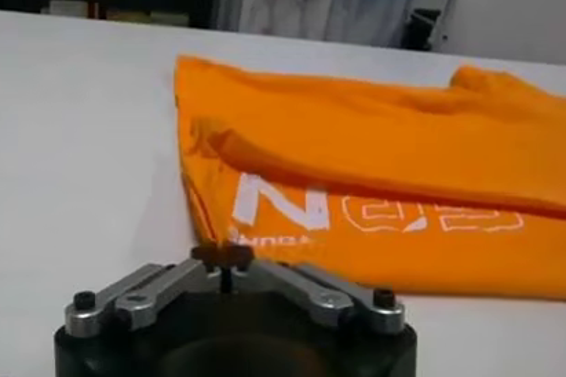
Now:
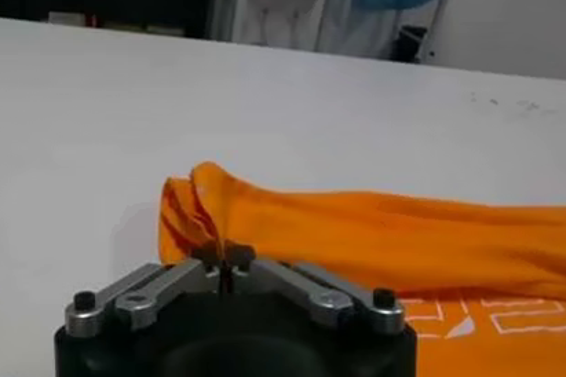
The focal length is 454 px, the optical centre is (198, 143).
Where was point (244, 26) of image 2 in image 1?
[252, 11]
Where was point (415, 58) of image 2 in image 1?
[427, 42]
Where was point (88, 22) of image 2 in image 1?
[90, 11]
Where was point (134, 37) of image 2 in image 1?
[140, 29]
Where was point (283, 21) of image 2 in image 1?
[292, 5]
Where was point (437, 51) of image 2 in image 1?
[450, 35]
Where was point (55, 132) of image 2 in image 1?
[58, 142]
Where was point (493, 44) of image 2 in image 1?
[508, 26]
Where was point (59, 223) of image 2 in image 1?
[65, 256]
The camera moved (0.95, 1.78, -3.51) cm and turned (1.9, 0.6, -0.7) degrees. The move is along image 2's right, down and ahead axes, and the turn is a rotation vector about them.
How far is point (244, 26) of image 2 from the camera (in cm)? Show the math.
In image 1: (252, 11)
Lens distortion: small
With the camera's turn undone = (252, 11) rotated by (-1.9, -0.6, 0.7) degrees = (248, 28)
Shift in x = 248 - 244 = 4 px, too small to triangulate
Depth by eye: about 154.1 cm
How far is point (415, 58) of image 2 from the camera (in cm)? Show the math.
In image 1: (427, 42)
Lens distortion: small
With the camera's turn undone = (427, 42) rotated by (-1.9, -0.6, 0.7) degrees = (421, 61)
Shift in x = 421 - 415 = 6 px, too small to triangulate
Depth by eye: about 176.2 cm
